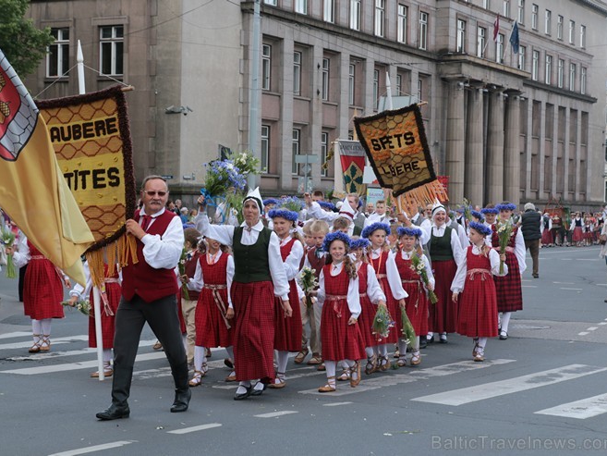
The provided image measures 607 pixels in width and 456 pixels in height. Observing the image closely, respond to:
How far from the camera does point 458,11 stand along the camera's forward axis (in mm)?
56961

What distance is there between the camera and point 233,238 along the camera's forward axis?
36.0ft

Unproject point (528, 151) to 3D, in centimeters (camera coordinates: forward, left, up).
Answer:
(6803, -1426, 485)

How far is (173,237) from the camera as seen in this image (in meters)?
9.26

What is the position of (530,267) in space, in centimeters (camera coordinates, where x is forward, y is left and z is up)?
(3477, -735, -128)

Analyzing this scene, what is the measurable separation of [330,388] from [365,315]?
1139 mm

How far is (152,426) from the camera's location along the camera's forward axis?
8.91 meters

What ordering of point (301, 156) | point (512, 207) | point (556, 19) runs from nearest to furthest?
point (512, 207)
point (301, 156)
point (556, 19)

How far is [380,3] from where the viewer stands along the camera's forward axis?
50556 millimetres

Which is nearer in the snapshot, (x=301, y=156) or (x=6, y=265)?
(x=6, y=265)

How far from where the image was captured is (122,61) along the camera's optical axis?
3865 centimetres

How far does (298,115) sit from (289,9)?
14.2 feet

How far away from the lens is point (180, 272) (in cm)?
1259

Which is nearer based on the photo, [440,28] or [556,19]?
[440,28]

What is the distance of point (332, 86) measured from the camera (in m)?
46.8

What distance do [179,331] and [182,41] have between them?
29026 millimetres

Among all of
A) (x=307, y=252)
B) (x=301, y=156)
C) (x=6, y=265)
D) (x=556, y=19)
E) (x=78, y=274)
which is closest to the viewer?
(x=78, y=274)

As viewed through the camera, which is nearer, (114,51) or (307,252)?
(307,252)

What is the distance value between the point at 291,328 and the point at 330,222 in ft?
19.6

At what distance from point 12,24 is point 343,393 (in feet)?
85.7

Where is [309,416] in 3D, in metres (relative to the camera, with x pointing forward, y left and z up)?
(9.54, -0.05, -1.67)

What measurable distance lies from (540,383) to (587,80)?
70251 mm

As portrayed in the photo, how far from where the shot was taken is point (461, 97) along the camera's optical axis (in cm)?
5618
